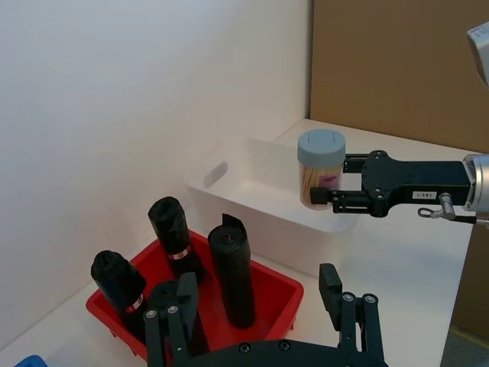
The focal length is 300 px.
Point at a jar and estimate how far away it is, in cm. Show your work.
Location: (319, 145)
Edge pixels: (299, 169), (341, 169)
Size in pixels = 341 - 299 = 42 px
True size ≈ 4.3 cm
Depth = focal length × true size / size in pixels = 300 × 4.3 / 42 = 30.7 cm
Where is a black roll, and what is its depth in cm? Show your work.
Location: (228, 238)
Edge pixels: (217, 275), (250, 267)
Size in pixels = √((250 - 217)² + (275 - 267)²) = 34 px
True size ≈ 3.9 cm
Depth = focal length × true size / size in pixels = 300 × 3.9 / 34 = 34.4 cm
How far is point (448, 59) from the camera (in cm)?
69.0
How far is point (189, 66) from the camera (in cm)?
55.3
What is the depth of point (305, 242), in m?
0.43
